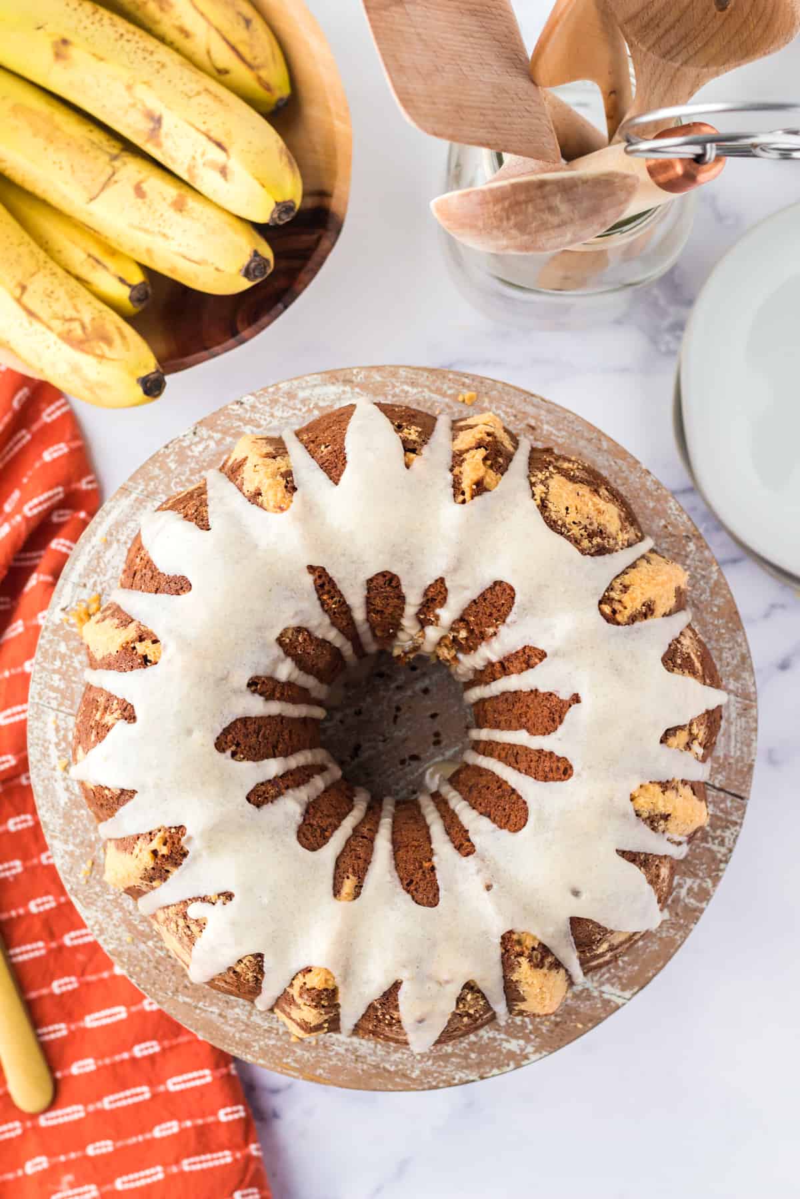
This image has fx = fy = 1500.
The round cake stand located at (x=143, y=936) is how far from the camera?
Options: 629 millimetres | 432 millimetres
629 millimetres
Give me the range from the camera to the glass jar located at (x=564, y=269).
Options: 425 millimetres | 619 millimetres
619 millimetres
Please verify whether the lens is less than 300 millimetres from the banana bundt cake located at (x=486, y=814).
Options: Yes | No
No
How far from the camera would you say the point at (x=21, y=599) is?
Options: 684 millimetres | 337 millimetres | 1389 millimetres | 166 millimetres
684 millimetres
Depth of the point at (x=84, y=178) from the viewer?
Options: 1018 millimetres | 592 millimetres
592 millimetres
